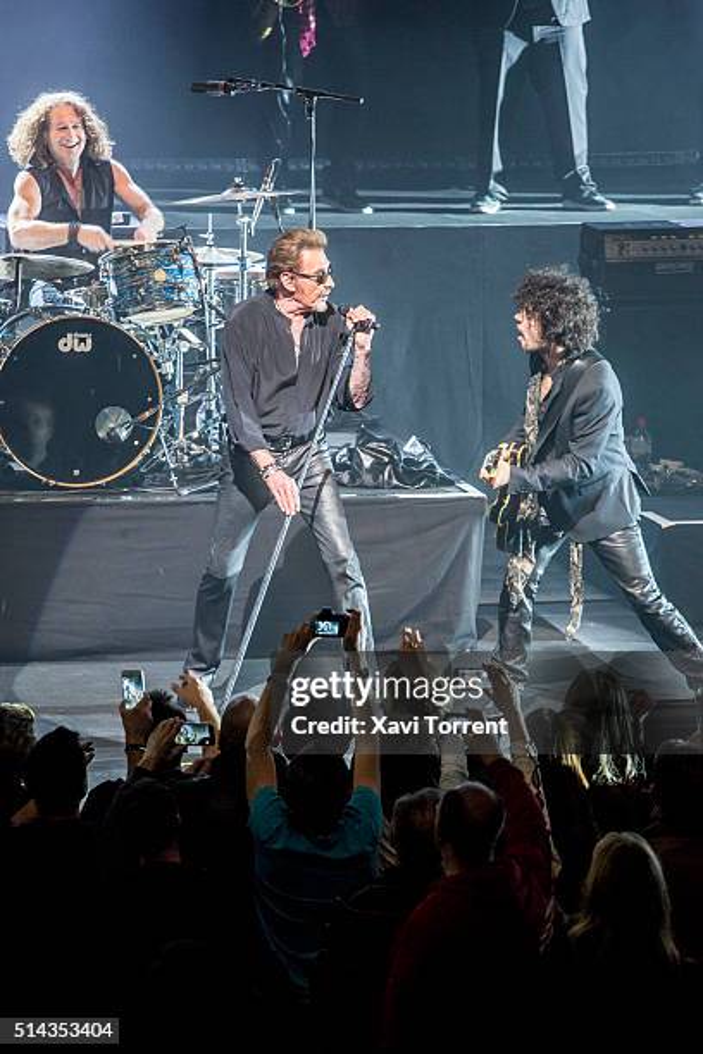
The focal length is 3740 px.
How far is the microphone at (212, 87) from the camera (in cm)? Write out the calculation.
Opposite edges: (190, 88), (234, 88)
Real size across the view ≈ 19.6 cm
Apparent size = 234 - 190 = 44 px
Distance from the camera = focal length · real size / apparent size = 3740 · 19.6 / 44 = 1666.0 cm
